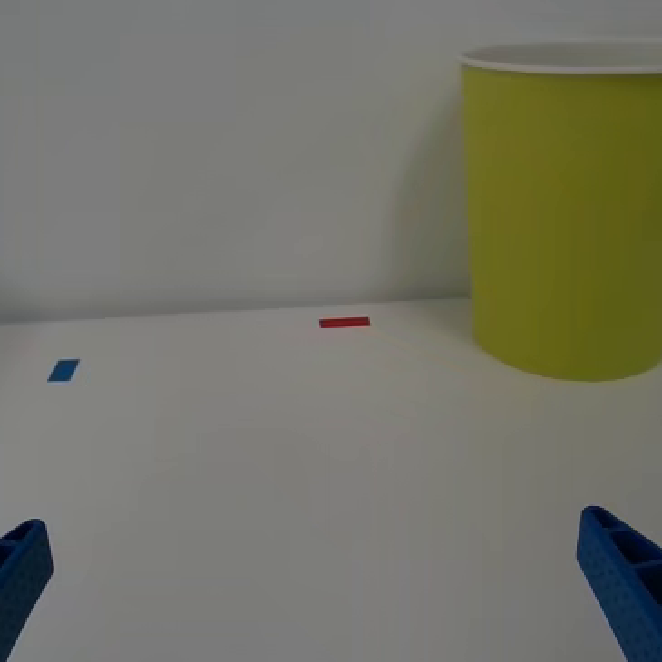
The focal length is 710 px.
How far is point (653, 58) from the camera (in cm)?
54.9
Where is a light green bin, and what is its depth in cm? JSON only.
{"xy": [601, 211], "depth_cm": 45.5}
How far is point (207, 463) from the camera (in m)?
0.45
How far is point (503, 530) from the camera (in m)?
0.38
